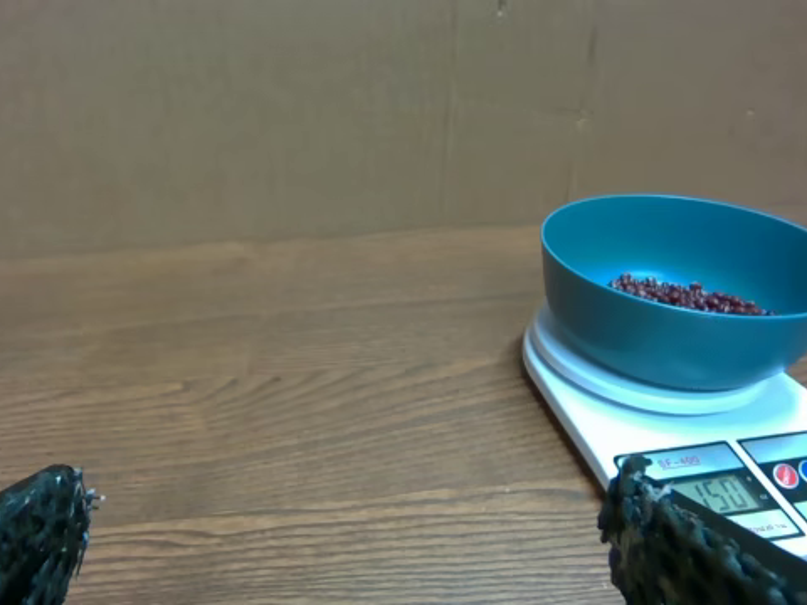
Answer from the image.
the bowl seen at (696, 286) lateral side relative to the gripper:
right
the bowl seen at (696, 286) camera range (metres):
0.39
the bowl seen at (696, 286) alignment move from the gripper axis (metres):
right 0.25, down 0.09
